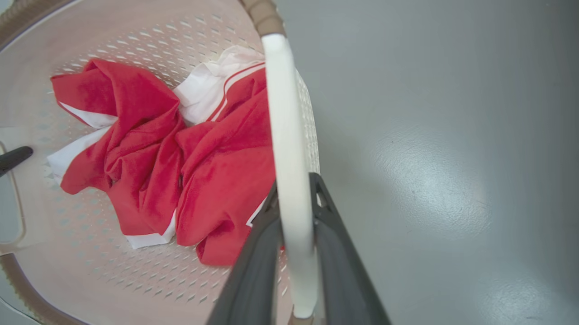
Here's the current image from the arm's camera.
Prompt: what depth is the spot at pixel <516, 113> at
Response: around 7 in

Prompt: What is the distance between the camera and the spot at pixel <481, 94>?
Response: around 7 in

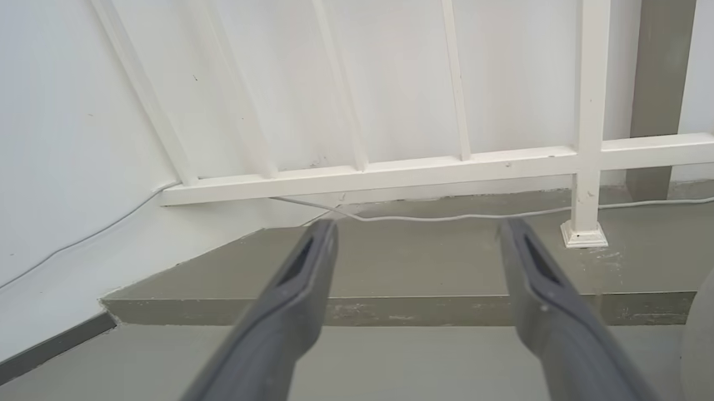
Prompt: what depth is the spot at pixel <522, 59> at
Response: around 32 in

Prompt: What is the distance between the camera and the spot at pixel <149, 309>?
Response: around 37 in

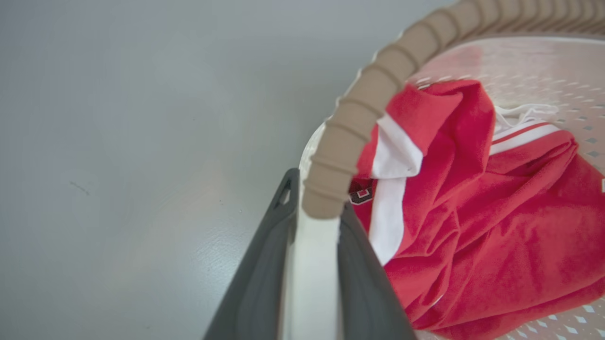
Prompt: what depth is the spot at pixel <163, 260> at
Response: around 7 in

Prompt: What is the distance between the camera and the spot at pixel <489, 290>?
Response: around 7 in

